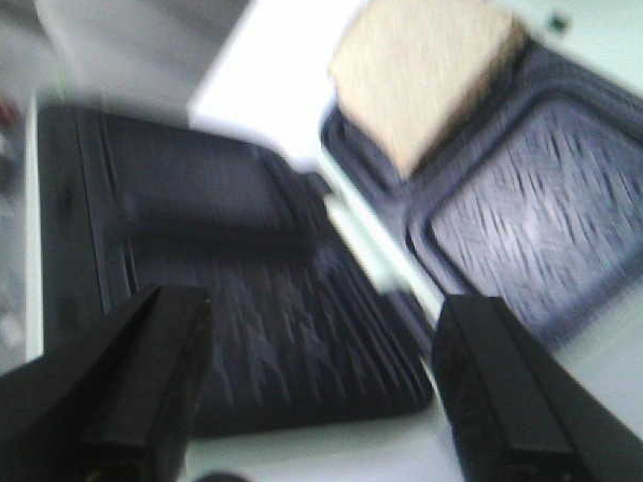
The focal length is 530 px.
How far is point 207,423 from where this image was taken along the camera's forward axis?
0.629ft

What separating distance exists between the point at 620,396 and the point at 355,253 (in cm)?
15.0

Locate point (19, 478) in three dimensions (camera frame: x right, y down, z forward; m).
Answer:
(-0.036, 0.028, 0.065)

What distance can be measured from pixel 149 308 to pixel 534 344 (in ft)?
0.237

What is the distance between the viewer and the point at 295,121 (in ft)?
1.704

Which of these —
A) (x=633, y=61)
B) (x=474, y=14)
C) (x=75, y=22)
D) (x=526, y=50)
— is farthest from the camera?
(x=75, y=22)

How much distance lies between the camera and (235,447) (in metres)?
0.193

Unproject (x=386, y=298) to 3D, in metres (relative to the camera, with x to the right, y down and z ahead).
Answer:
(0.034, 0.030, 0.280)

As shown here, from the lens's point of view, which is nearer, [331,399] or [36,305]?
[331,399]

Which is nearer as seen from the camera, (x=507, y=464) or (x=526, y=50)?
(x=507, y=464)

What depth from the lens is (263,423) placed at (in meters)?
0.201

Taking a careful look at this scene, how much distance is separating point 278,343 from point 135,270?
0.237 ft

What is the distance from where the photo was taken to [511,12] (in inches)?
11.27

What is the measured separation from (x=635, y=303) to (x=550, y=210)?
5.7 centimetres

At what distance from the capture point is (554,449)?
72mm

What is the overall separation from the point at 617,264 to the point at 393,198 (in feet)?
0.434

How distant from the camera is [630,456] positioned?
7.0 centimetres

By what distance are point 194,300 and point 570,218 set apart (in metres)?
0.196

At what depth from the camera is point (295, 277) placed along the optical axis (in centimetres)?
27.4

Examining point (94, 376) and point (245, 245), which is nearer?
point (94, 376)

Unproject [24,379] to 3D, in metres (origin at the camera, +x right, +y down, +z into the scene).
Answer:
(-0.042, 0.019, 0.077)

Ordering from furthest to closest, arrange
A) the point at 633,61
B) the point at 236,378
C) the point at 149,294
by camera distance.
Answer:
the point at 633,61 > the point at 236,378 > the point at 149,294

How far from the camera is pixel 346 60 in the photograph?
0.382 m
